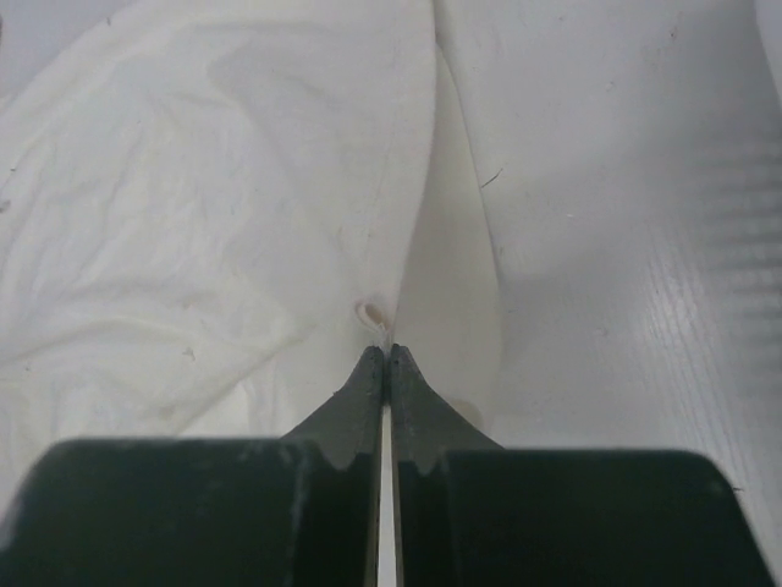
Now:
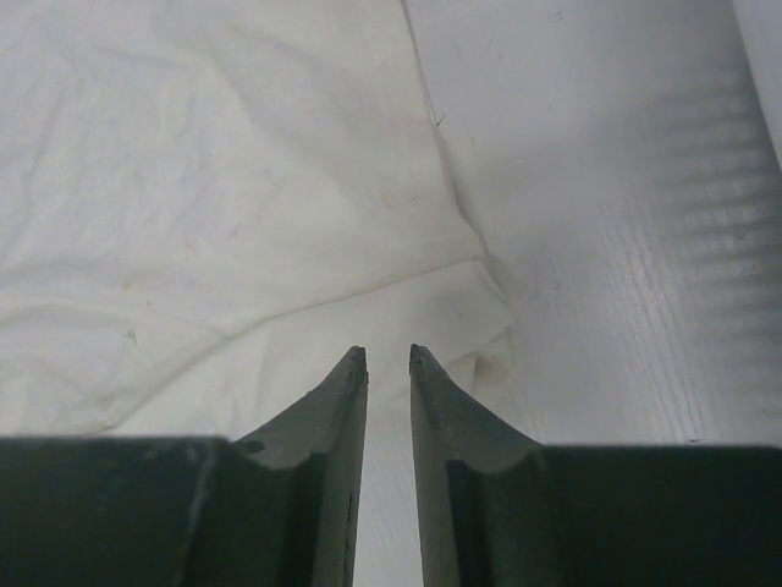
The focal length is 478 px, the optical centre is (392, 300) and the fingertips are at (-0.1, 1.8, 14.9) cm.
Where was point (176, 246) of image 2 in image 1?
[232, 271]
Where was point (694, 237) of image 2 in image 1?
[731, 270]
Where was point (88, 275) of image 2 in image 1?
[153, 295]
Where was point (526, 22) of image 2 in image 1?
[581, 89]
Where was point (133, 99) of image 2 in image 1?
[202, 138]
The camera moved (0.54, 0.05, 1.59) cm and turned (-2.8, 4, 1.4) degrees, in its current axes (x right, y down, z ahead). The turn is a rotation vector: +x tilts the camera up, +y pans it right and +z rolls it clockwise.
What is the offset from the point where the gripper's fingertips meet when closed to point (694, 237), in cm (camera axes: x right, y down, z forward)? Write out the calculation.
Match in image 1: (731, 270)
Lens distortion: small
Without the rotation = (731, 270) rotated by (2.8, -4, -1.4) degrees = (683, 241)
Shift in x = 683 - 694 = -11 px
Pixels from centre = 683 - 392 = 291 px
Depth = (focal length × move right - pixels from centre × move ahead) / shift = (478 × 0.54 - 291 × 1.59) / (-11) = (258.12 - 462.69) / (-11) = -204.57 / (-11) = 18.6 cm
Right of the camera ≈ 11.9 cm
Down from the camera ≈ -2.5 cm
Offset = (right, down, depth) - fingertips = (11.9, -2.5, 18.6) - (-0.1, 1.8, 14.9) = (12.0, -4.3, 3.7) cm
Would closing now pinch that exact spot? no
